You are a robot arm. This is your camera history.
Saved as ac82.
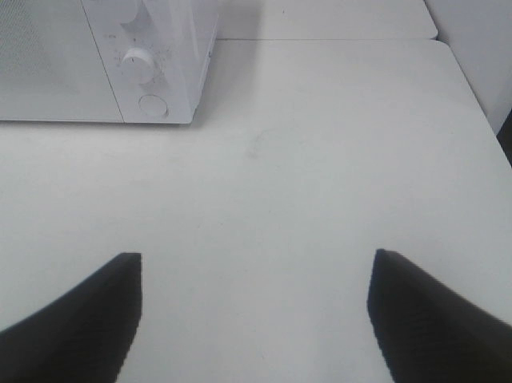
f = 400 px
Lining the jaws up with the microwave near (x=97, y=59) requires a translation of 176 millimeters left and 32 millimeters up.
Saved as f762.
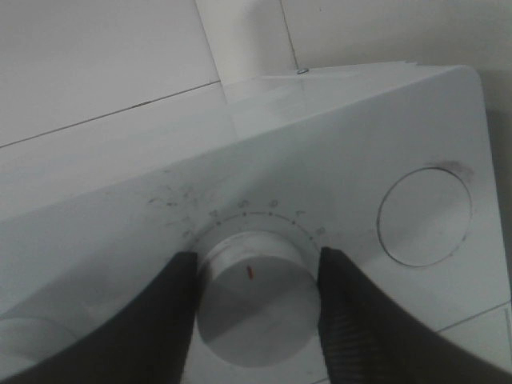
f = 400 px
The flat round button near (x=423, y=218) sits 61 millimeters from the gripper's fingertips.
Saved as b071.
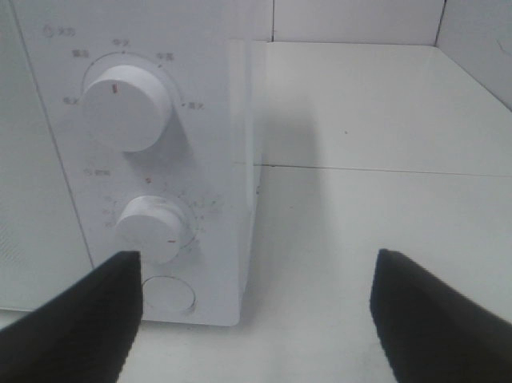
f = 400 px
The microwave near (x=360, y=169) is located 394 millimeters from the end effector's fingertips.
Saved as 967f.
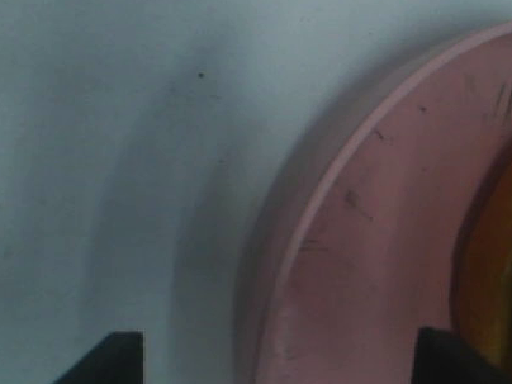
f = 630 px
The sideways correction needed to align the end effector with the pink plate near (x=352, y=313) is 24 millimeters right.
